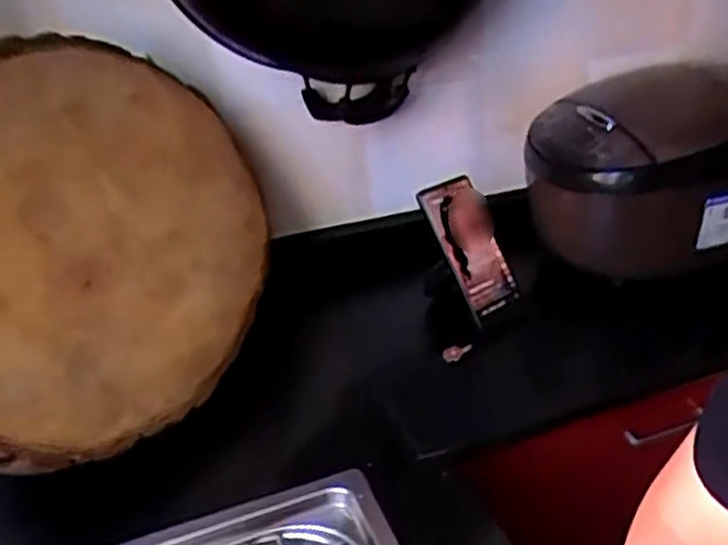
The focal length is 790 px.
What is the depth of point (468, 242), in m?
0.852
